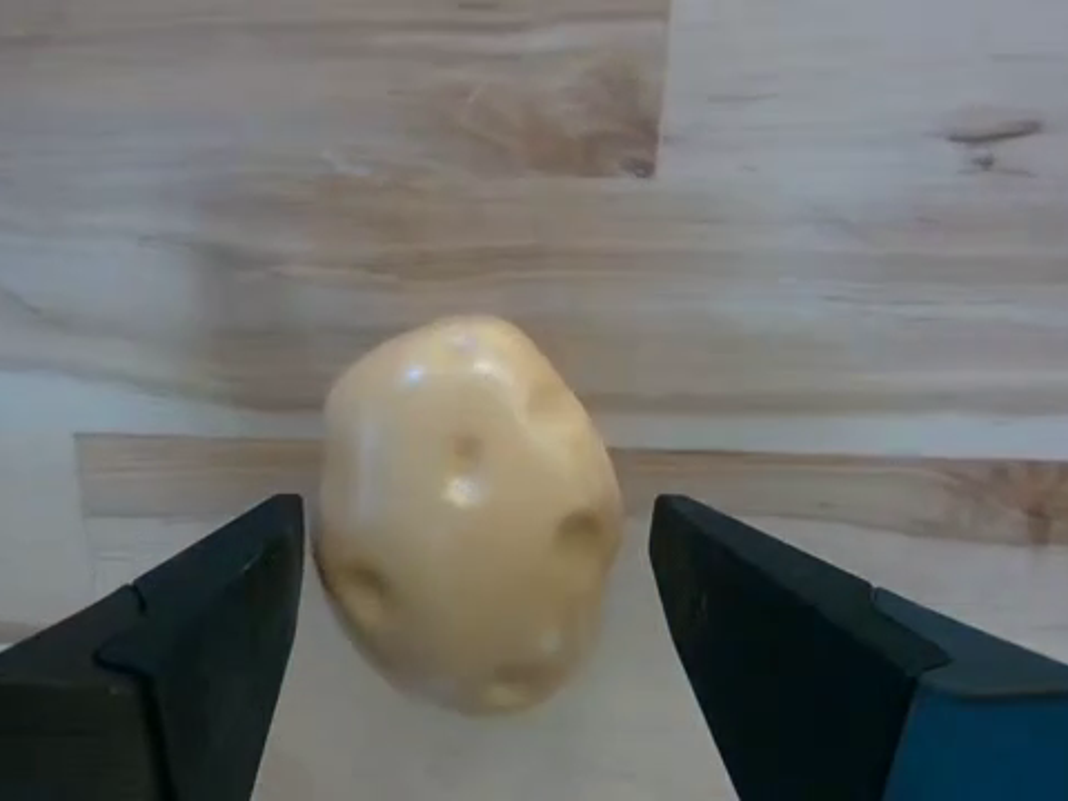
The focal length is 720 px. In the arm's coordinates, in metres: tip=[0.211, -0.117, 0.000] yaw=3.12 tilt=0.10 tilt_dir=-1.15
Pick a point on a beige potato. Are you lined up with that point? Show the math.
Beige potato: pixel (470, 492)
Going straight down, the gripper lands at: (495, 532)
Gap right in the picture ~ -0.003 m
Gap up in the picture ~ 0.009 m
Picture right, in the arm's axes = (cos(yaw), sin(yaw)) = (cos(3.12), sin(3.12)) = (-1.000, 0.022)
Picture up, in the arm's axes = (-sin(yaw), cos(yaw)) = (-0.022, -1.000)
Move = gap right * picture right + gap up * picture up = -0.003 * (-1.000, 0.022) + 0.009 * (-0.022, -1.000) = (0.003, -0.009) m
Target = tip + move = (0.211, -0.117) + (0.003, -0.009) = (0.214, -0.126) m
Length of the move = sqrt(0.003**2 + (-0.009)**2) = 0.009 m
Lined up (within 0.02 m)? 0.009 < 0.02, so yes
